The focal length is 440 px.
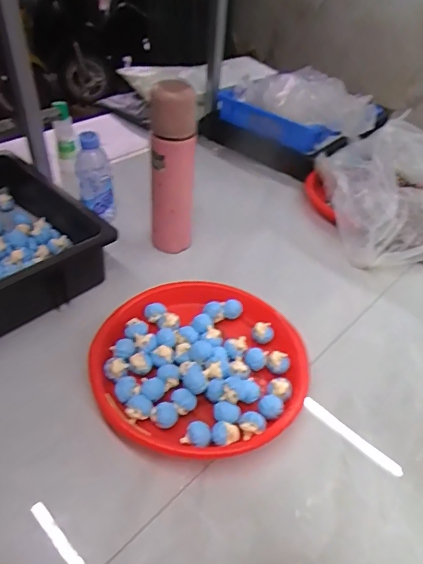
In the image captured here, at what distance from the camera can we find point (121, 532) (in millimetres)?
411

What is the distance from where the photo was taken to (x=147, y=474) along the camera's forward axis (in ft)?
1.469

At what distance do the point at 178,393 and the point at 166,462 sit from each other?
0.245 ft

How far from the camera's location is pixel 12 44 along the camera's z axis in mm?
618

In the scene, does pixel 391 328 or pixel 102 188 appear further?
pixel 102 188

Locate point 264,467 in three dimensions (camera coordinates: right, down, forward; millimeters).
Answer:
(55, 195, 463)

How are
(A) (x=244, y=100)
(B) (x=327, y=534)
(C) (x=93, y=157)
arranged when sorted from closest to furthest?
(B) (x=327, y=534), (C) (x=93, y=157), (A) (x=244, y=100)

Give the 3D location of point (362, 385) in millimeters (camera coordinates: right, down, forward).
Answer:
(188, 129, 548)

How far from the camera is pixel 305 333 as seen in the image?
24.09 inches

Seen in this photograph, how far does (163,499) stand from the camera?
1.427 ft

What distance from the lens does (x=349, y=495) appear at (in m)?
0.447

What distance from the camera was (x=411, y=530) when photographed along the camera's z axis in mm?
426

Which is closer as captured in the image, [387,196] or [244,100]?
[387,196]

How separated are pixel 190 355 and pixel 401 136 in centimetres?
43.7

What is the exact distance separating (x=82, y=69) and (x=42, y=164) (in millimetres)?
2065

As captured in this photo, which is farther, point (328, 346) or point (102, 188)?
point (102, 188)

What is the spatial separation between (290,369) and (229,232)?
11.32 inches

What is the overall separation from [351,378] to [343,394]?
3.1cm

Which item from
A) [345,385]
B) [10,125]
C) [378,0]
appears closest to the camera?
[345,385]

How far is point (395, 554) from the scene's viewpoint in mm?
412

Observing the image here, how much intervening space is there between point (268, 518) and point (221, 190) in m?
0.567

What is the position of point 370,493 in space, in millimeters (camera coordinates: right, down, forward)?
(162, 215, 448)

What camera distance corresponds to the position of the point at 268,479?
1.495 ft
